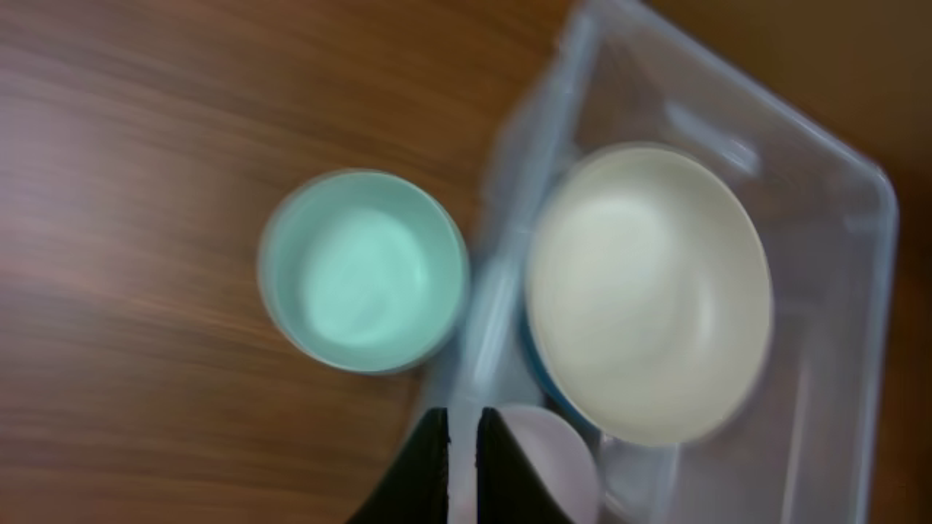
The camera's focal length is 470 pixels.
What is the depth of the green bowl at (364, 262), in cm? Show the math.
Real size ≈ 12.6 cm
Edge pixels: (319, 358), (407, 182)
Size in pixels = sqrt((407 - 319)^2 + (358 - 182)^2) = 197 px
Depth = focal length * real size / size in pixels = 470 * 12.6 / 197 = 30.1 cm
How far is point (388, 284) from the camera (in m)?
0.331
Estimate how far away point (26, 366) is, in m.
0.255
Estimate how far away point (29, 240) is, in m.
0.262
